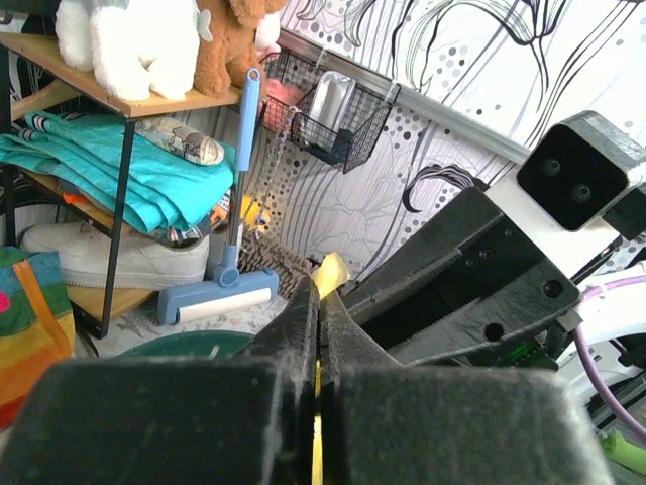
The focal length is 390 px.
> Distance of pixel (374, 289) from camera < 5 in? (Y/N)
N
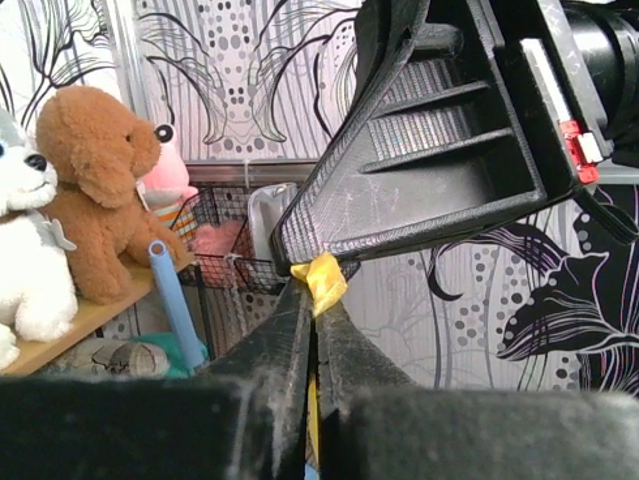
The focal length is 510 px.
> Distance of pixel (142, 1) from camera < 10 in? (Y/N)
N
